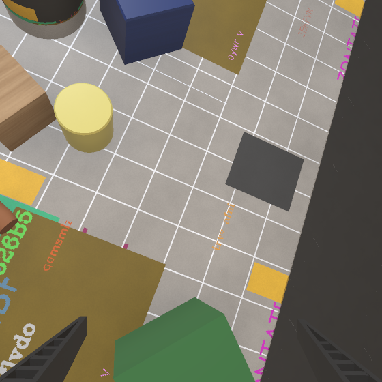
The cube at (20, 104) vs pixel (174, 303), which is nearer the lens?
cube at (20, 104)
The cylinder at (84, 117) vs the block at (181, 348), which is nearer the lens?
block
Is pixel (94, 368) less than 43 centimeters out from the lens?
yes
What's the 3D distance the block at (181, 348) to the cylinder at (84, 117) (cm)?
14.0
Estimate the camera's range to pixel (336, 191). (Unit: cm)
104.9
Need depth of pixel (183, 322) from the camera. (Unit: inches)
6.9
